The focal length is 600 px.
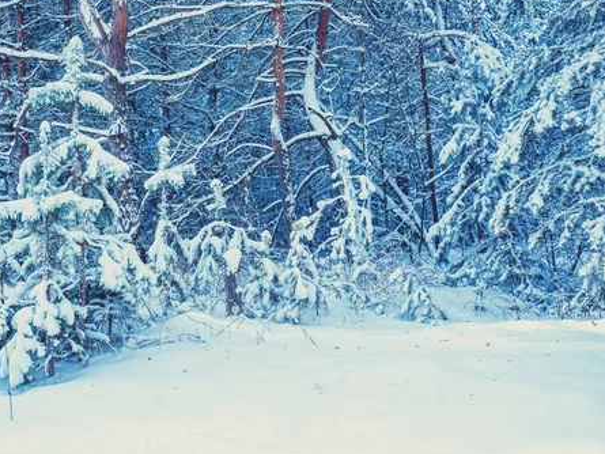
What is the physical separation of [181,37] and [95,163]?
8019 millimetres

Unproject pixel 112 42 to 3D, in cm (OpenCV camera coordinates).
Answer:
(-295, -286, 910)

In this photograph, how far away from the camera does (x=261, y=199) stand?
18879 millimetres

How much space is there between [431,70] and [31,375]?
13964 mm

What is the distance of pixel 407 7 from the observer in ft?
49.0

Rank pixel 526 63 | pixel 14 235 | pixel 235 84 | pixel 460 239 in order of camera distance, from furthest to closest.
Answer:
pixel 235 84, pixel 460 239, pixel 526 63, pixel 14 235

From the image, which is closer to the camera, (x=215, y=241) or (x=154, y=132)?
(x=215, y=241)

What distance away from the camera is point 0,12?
11.2m

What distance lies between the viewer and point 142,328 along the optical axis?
767 cm

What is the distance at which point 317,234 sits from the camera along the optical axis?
1809cm

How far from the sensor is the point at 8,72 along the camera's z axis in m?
12.0

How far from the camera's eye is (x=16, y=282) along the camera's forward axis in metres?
6.26

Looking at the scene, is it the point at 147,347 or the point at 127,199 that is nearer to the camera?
the point at 147,347

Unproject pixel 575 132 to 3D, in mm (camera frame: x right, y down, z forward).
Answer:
(4826, -1677, 10822)

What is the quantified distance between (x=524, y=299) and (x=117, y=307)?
7900 millimetres

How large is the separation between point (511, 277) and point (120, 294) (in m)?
7.97

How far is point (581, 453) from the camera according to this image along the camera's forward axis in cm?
366

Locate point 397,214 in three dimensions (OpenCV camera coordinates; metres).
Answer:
(2.51, -0.35, 16.01)

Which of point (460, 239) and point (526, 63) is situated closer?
point (526, 63)

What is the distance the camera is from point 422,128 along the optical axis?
58.2 ft

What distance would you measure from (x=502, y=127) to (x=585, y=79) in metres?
4.87

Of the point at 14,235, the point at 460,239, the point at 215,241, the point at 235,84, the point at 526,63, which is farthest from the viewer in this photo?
the point at 235,84

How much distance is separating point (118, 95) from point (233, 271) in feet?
10.5
